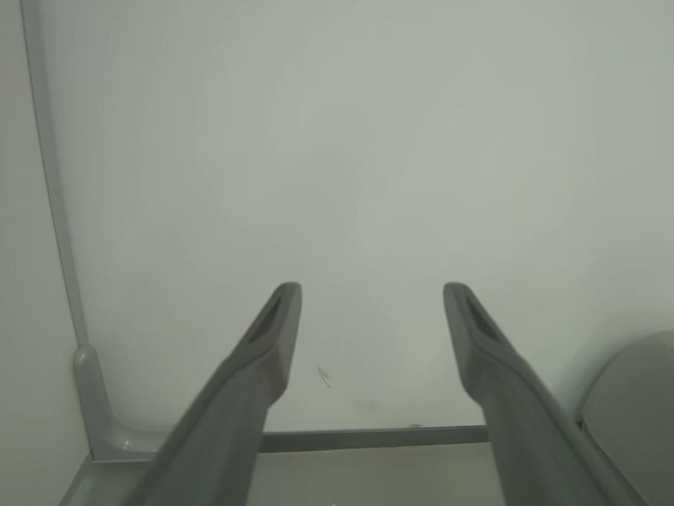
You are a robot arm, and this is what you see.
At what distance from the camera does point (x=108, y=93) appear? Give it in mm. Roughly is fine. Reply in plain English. That's 429 millimeters.
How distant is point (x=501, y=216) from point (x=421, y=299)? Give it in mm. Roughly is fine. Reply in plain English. Best guess: 180 millimeters.
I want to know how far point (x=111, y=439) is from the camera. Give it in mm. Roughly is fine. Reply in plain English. 561 millimeters, roughly.
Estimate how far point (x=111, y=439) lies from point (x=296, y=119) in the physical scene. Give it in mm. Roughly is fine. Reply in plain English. Somewhere around 529 millimeters.
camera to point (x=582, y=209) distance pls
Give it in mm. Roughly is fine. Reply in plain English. Looks like 523 millimeters.
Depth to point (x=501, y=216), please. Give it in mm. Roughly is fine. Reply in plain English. It's about 522 millimeters away.
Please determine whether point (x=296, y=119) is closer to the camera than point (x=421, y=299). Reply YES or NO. YES
